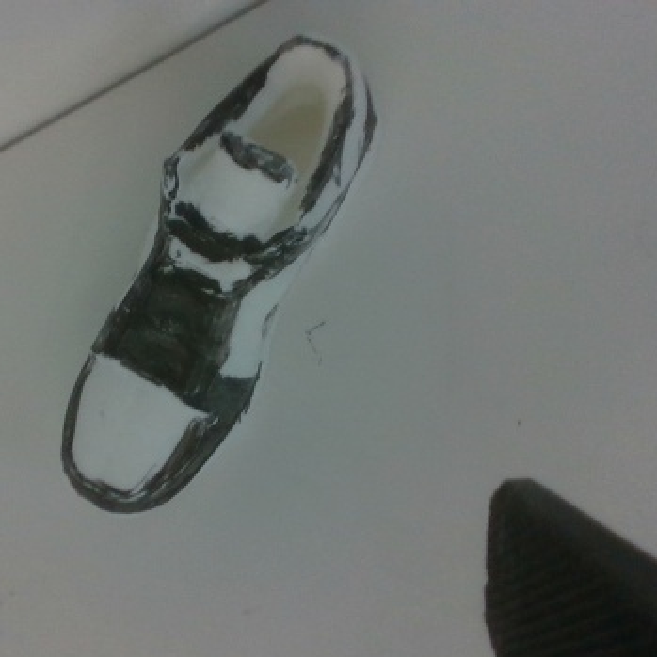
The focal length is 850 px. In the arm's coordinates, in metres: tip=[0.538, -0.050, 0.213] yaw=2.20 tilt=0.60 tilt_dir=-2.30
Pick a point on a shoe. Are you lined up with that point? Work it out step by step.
Shoe: pixel (262, 166)
Going straight down, the gripper lands at: (313, 524)
Error right in the picture ≈ -0.004 m
Error up in the picture ≈ 0.103 m
Picture right, in the arm's axes = (cos(yaw), sin(yaw)) = (cos(2.20), sin(2.20)) = (-0.589, 0.808)
Picture up, in the arm's axes = (-sin(yaw), cos(yaw)) = (-0.808, -0.589)
Move = error right · picture right + error up · picture up = -0.004 · (-0.589, 0.808) + 0.103 · (-0.808, -0.589) = (-0.081, -0.064) m
Target = tip + move = (0.538, -0.050) + (-0.081, -0.064) = (0.457, -0.114) m
Length of the move = √((-0.081)² + (-0.064)²) = 0.103 m
Lined up (within 0.02 m)? 0.103 ≥ 0.02, so no
